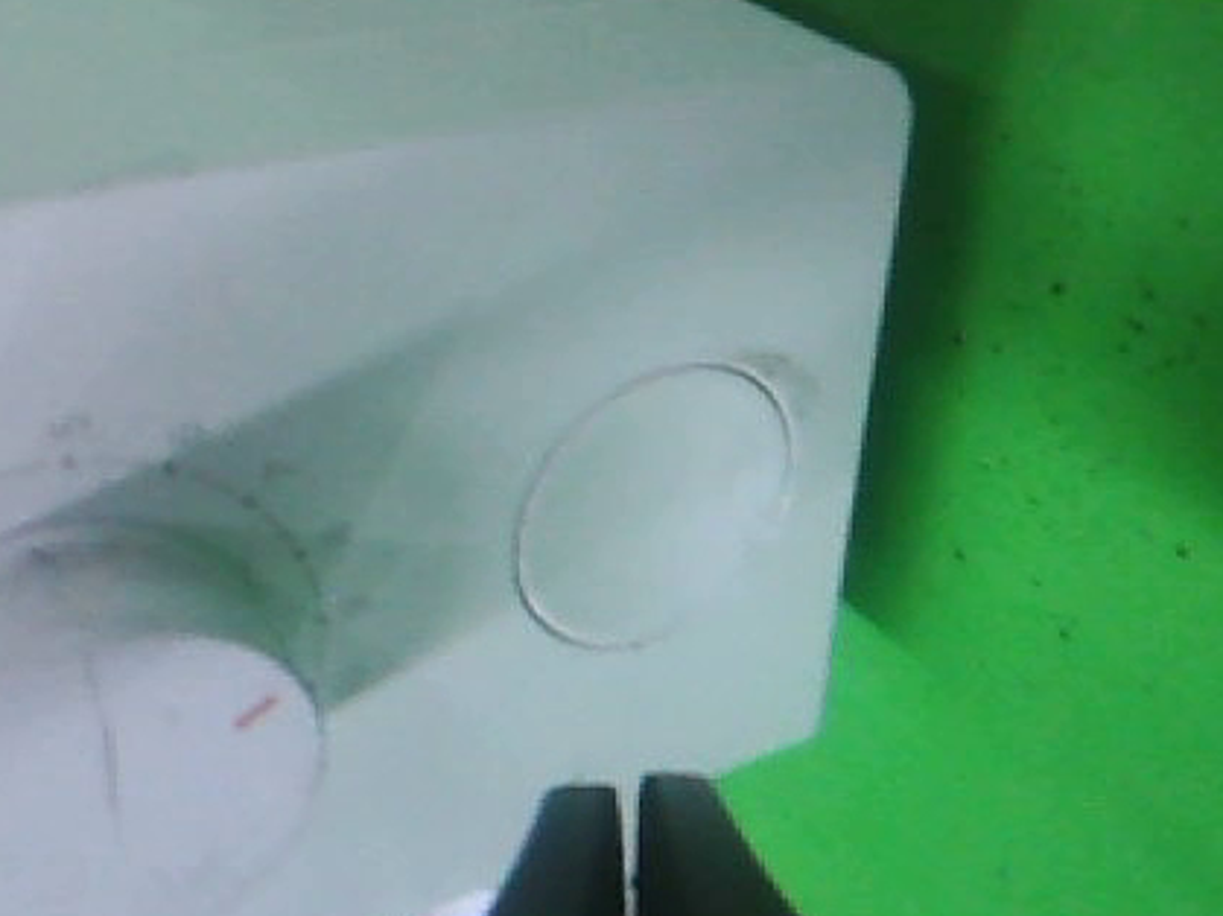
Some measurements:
Prompt: Pick the nearer of the flatter round dial and the red-marked knob.
A. the flatter round dial
B. the red-marked knob
Response: B.

Prompt: More than 0.05 metres wide: is that true of the flatter round dial?
A. Yes
B. No
Response: B.

